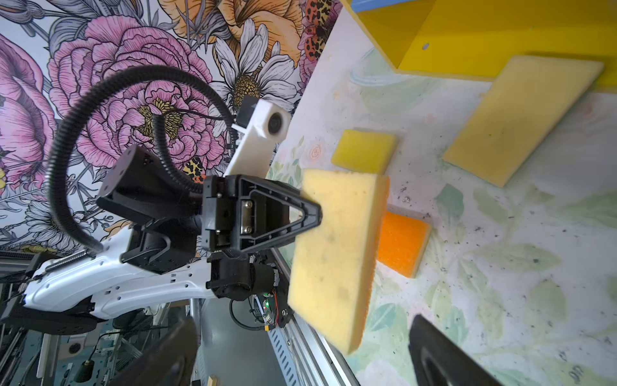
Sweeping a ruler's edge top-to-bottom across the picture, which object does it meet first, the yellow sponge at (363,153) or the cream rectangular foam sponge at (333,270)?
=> the yellow sponge
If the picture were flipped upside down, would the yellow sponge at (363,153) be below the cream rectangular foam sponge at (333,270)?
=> yes
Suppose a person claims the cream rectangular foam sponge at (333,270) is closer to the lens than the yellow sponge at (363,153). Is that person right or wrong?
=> right
